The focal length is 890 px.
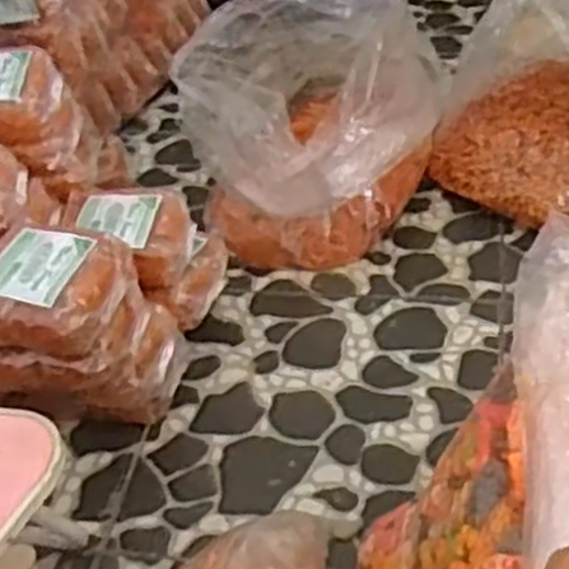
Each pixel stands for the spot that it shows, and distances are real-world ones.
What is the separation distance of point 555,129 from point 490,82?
110 millimetres

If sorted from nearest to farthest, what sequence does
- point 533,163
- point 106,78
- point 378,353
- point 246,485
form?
point 246,485 → point 378,353 → point 533,163 → point 106,78

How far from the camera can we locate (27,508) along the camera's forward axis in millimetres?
655

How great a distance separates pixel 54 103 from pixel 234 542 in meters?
0.596

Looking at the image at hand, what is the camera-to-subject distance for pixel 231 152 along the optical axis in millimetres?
1171

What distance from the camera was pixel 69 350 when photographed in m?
0.875

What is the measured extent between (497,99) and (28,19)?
645 mm

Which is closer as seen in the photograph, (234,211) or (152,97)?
(234,211)

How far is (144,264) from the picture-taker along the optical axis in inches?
38.34

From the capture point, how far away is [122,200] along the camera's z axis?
1036mm

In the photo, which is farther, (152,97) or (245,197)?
(152,97)

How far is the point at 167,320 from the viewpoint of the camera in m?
0.988

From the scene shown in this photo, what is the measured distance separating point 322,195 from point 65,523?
0.477 m

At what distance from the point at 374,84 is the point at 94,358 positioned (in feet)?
1.464

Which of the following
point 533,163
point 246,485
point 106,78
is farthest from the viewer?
point 106,78

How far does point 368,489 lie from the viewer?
91.5cm

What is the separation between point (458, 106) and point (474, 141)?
0.058 metres

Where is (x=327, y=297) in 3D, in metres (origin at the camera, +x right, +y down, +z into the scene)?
(0.056, 0.016, 1.132)

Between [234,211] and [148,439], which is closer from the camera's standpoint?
[148,439]

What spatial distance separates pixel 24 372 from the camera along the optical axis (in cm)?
90.2

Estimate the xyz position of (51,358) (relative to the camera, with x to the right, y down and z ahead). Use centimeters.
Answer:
(-22.5, 7.2, 89.0)

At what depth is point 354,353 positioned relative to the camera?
106.0cm

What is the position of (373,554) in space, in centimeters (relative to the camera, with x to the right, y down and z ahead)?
(8.2, 24.7, 81.3)
